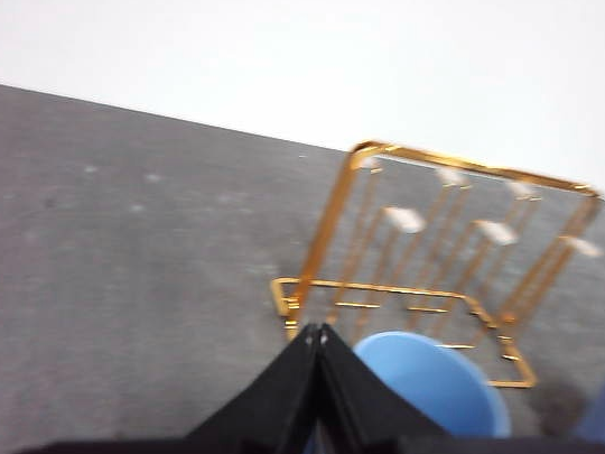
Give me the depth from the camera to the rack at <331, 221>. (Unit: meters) 0.387
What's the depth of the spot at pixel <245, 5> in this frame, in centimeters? 68.9
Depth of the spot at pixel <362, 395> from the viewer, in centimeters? 9.1
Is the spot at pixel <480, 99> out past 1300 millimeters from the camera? No.
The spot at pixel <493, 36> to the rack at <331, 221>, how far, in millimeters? 569
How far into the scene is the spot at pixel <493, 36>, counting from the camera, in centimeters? 79.2
